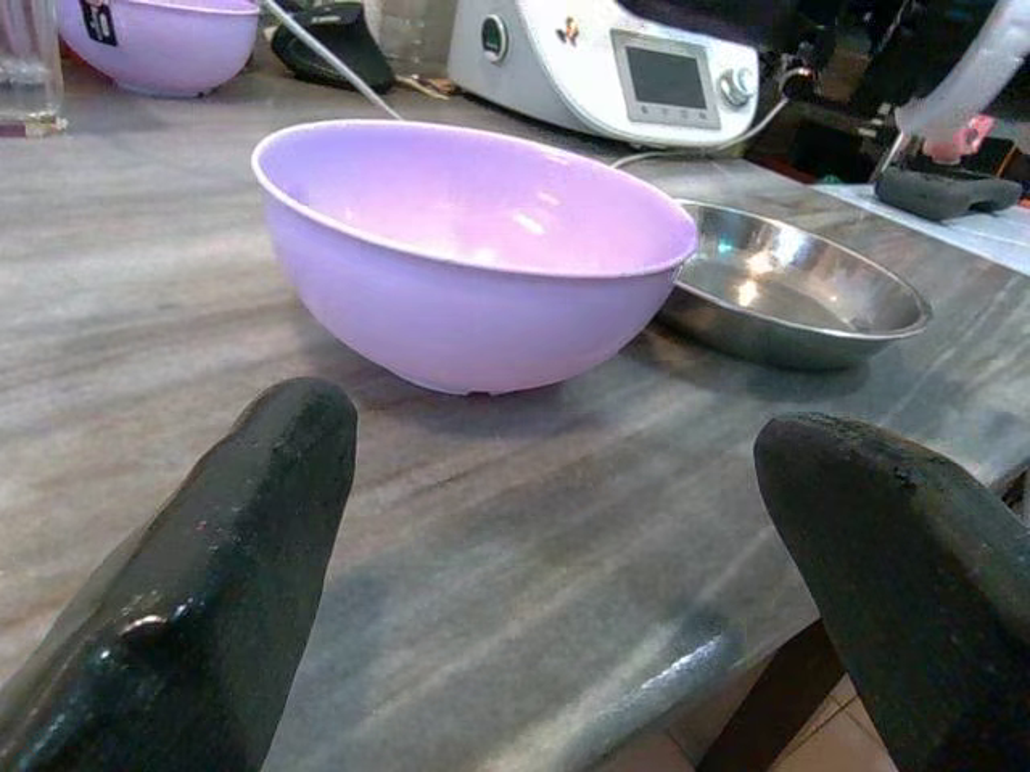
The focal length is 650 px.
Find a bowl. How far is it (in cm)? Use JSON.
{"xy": [549, 293], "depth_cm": 16.4}
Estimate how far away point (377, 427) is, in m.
0.193
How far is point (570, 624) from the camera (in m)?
0.149
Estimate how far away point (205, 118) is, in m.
0.433
